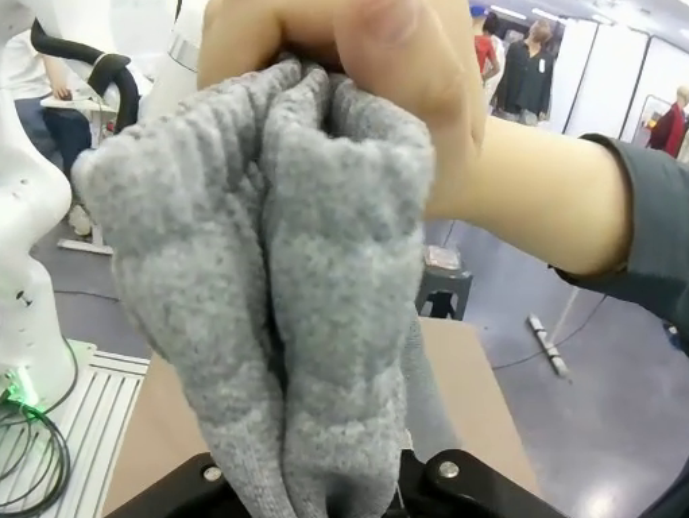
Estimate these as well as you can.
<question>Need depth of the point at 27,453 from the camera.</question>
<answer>~635 mm</answer>
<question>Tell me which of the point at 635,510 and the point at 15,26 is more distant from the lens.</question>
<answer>the point at 635,510</answer>
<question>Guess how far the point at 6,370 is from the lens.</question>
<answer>~679 mm</answer>
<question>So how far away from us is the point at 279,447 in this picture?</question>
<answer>~74 mm</answer>
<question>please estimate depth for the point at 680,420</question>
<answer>~2054 mm</answer>
